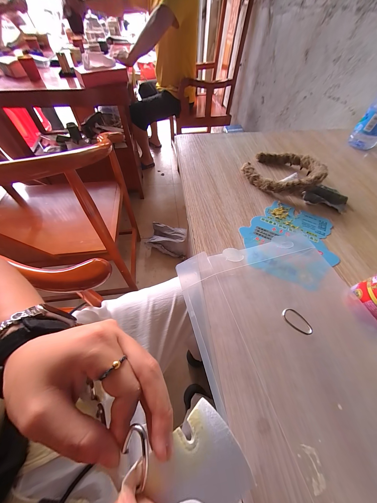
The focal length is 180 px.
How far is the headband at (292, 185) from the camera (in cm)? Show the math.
Opposite edges: (242, 173), (328, 173)
Physical size ≈ 19.0 cm
Apparent size = 328 − 242 = 86 px
Depth = focal length × physical size ÷ apparent size = 180 × 19.0 ÷ 86 = 39.8 cm
